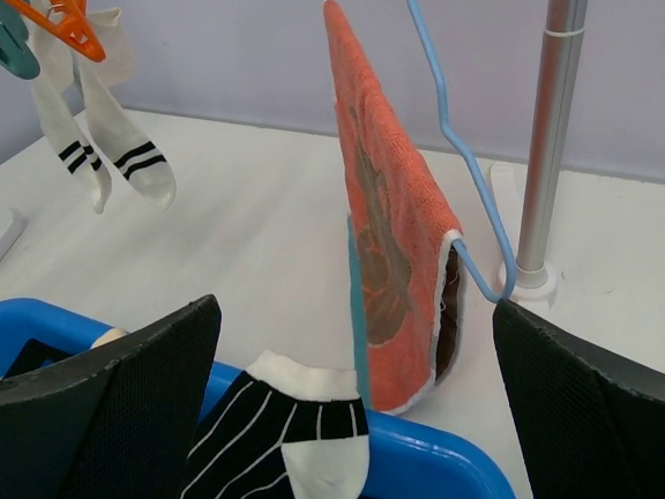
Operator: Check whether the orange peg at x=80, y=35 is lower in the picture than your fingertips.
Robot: No.
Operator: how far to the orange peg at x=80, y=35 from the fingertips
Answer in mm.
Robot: 271 millimetres.
